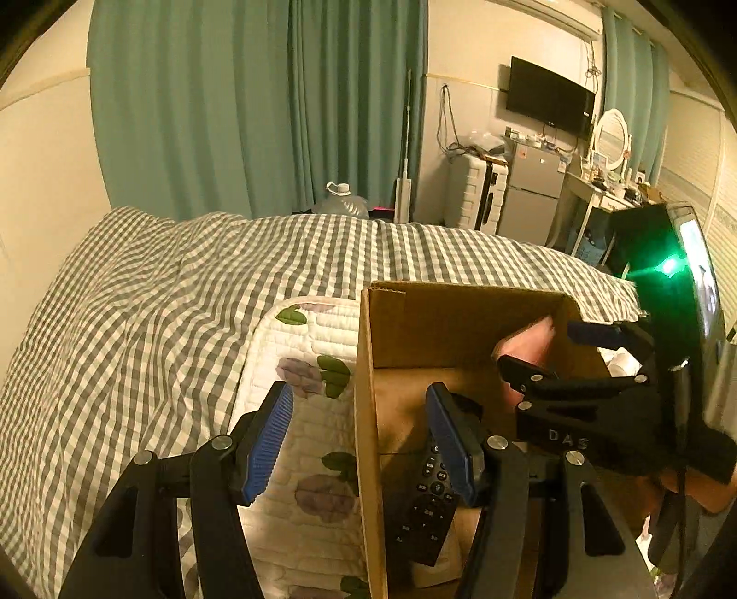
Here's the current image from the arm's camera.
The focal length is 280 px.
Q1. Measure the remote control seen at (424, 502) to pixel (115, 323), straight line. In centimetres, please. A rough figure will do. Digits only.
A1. 37

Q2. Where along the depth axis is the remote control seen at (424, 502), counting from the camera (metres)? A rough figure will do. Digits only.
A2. 0.16

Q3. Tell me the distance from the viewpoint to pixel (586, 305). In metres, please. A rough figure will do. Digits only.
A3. 0.33

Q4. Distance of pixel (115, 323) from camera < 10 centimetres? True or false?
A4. False.

